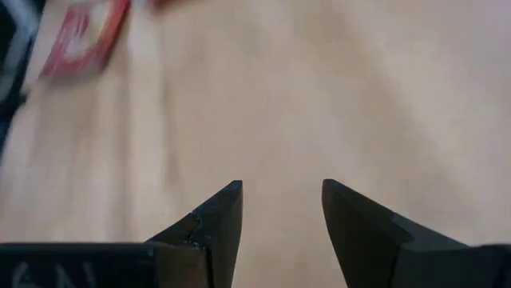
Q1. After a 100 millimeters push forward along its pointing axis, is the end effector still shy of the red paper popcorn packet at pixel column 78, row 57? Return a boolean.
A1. True

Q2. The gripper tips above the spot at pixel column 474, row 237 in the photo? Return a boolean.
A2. True

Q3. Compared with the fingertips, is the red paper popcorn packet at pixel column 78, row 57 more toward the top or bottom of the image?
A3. Top

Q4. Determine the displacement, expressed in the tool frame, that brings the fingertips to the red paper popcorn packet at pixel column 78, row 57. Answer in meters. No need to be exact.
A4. Left by 0.23 meters, up by 0.05 meters, forward by 0.24 meters

